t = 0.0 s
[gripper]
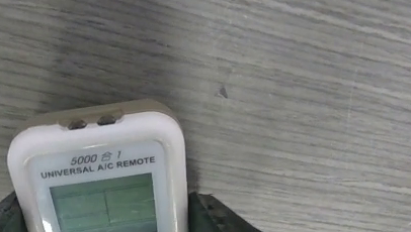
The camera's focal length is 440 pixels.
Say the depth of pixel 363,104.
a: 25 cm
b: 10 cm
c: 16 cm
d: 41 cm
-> c
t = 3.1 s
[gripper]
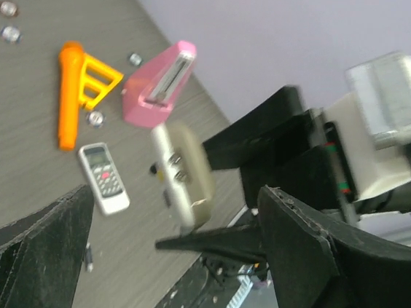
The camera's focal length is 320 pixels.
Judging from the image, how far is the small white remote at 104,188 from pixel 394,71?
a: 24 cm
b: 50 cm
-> b
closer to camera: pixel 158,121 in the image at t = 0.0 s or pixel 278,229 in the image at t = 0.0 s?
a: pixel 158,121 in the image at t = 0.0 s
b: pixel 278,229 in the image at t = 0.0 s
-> a
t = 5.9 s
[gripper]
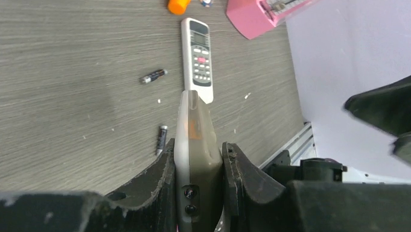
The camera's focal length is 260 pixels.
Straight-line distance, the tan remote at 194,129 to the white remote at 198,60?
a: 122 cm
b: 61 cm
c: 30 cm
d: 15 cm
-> c
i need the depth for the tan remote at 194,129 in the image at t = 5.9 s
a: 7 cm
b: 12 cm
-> b
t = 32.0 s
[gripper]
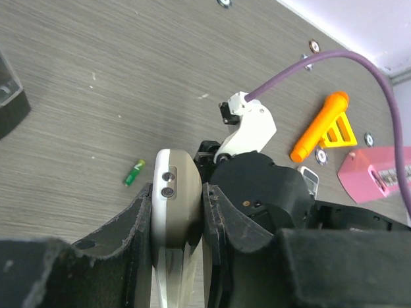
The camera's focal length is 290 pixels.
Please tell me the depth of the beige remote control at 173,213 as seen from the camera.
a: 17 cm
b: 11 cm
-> b
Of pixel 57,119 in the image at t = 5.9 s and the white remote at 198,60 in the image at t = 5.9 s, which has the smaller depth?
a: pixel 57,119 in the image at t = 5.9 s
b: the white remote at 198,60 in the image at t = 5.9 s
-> a
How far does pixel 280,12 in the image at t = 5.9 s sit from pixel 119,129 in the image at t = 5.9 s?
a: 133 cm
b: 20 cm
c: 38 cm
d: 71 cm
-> c
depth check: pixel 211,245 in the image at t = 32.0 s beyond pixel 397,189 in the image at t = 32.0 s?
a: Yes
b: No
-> b
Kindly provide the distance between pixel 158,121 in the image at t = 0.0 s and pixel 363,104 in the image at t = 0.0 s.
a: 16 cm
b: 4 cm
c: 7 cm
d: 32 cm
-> c
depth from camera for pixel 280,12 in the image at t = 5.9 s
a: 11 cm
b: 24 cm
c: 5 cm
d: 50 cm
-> d
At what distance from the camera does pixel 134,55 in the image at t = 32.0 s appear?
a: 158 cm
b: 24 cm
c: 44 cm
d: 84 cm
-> c
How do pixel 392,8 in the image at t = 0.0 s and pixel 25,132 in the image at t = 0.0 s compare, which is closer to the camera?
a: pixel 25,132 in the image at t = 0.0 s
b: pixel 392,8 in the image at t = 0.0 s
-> a
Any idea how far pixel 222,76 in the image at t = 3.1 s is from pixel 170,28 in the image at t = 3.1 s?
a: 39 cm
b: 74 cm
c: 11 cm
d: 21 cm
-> d
